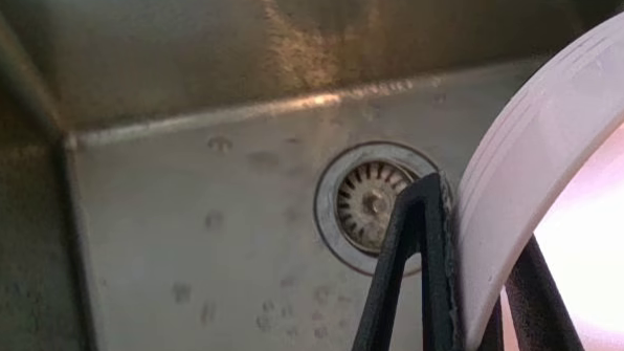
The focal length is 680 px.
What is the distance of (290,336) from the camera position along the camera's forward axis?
0.517m

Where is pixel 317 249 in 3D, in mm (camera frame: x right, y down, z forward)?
(6, 60, 543)

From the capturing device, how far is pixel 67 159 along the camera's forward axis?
548mm

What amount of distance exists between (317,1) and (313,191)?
158 millimetres

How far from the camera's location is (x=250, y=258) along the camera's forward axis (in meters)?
0.537

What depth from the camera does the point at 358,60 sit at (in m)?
0.547

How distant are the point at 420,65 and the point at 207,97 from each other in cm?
17.8

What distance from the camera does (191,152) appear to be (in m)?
0.562

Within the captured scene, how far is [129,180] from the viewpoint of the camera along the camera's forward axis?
0.550m

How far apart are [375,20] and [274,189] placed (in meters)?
0.156

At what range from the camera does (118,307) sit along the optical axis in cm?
51.6

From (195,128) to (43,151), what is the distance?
11.6 cm

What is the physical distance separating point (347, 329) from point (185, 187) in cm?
17.1

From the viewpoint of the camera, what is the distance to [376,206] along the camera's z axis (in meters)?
0.559

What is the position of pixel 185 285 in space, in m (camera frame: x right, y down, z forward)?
(-0.095, 0.085, 0.526)

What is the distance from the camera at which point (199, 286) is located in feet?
1.727

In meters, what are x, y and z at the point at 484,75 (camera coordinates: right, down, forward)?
(0.155, -0.088, 0.602)

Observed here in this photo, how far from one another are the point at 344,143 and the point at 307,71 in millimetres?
69
